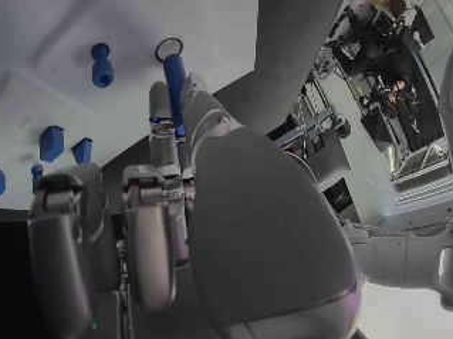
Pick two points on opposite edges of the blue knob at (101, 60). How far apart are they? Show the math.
True span ≈ 2.4 cm
Opposite edges: (101, 43), (103, 88)
Span in pixels = √((103 − 101)² + (88 − 43)²) = 45 px
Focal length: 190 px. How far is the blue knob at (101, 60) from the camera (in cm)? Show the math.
Depth = focal length × true span / span in pixels = 190 × 2.4 / 45 = 10.1 cm
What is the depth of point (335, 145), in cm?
135.2
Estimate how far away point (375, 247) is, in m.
0.303
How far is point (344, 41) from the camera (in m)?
2.305
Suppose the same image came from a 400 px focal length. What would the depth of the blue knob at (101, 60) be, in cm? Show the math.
Depth = focal length × true span / span in pixels = 400 × 2.4 / 45 = 21.3 cm
